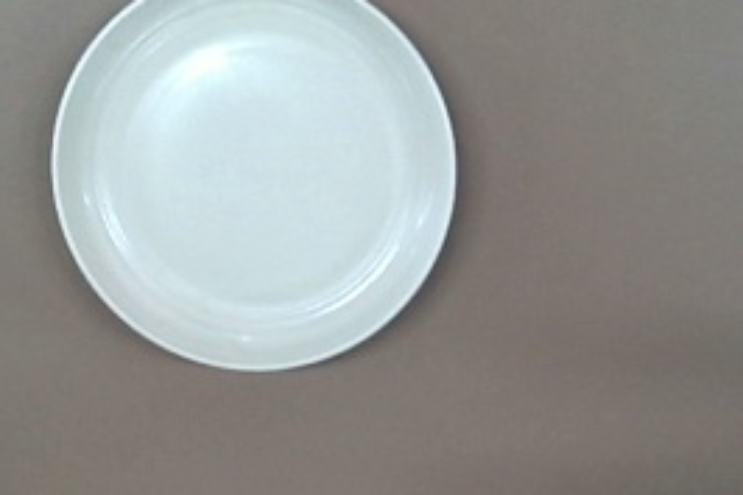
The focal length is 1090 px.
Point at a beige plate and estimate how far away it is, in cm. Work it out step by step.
Position in the image: (255, 169)
Endpoints: (51, 169), (459, 169)
Span in pixels = 459 - 51 = 408 px
Physical span ≈ 20.1 cm
Distance = focal length × physical span / span in pixels = 1090 × 20.1 / 408 = 53.7 cm
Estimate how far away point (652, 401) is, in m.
0.578
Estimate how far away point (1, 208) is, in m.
0.564
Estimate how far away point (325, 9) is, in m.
0.522
